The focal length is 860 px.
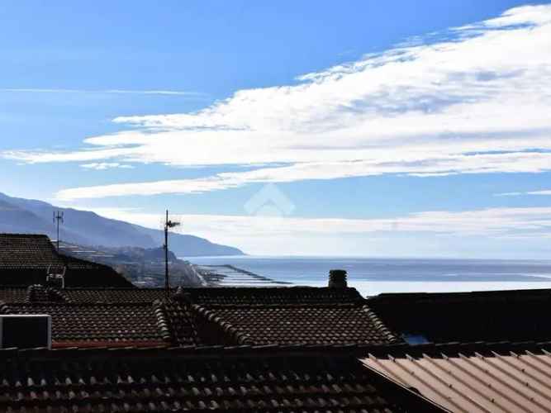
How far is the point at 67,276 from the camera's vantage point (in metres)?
60.7

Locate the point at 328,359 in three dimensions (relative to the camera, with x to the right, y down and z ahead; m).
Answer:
(0.90, 2.61, 14.67)

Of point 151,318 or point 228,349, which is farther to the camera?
point 151,318

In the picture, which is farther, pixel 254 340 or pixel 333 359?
pixel 254 340

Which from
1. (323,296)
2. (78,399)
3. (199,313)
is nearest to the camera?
(78,399)

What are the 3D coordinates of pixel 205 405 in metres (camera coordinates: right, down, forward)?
(-1.04, 2.95, 12.72)

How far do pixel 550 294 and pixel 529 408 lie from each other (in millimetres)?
31208

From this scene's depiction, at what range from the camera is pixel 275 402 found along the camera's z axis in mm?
13047

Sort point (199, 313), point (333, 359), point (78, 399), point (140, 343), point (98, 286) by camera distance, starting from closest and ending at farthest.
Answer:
point (78, 399) < point (333, 359) < point (140, 343) < point (199, 313) < point (98, 286)

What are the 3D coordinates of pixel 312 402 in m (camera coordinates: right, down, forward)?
(0.57, 3.00, 13.18)

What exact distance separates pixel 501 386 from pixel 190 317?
1618 cm

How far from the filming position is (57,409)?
478 inches

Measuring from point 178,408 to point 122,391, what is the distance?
92 cm

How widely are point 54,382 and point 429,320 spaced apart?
96.6ft

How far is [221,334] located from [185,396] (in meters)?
16.0

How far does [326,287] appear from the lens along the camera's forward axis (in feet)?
134

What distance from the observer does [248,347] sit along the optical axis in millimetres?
14419

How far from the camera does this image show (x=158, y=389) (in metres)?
13.0

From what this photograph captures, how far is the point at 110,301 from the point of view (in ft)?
126

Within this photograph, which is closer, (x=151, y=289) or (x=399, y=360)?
(x=399, y=360)

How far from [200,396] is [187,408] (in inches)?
14.8

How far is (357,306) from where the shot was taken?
1284 inches

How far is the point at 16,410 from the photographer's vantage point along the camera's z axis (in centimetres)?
1199
